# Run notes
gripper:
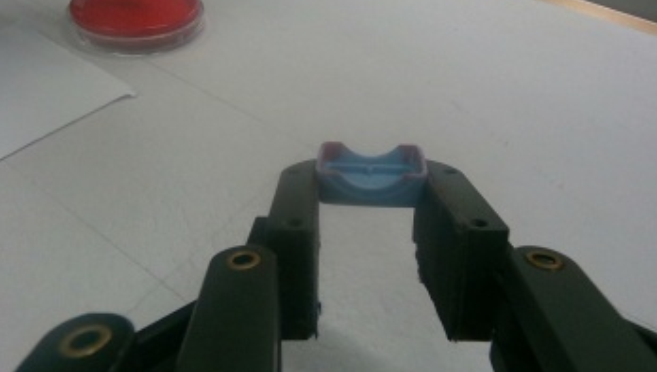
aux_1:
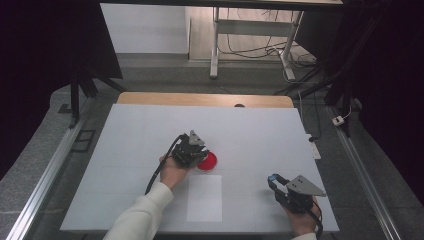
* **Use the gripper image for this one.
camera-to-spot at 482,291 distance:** 7.2 cm.
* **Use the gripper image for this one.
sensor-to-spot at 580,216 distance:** 19.0 cm.
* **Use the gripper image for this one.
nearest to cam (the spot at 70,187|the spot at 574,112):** The spot at 70,187.
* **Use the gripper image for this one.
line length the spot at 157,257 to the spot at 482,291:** 12.1 cm.
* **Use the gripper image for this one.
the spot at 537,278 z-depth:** 6.3 cm.
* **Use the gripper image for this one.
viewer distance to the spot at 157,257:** 15.3 cm.
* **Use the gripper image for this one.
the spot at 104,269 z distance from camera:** 14.8 cm.
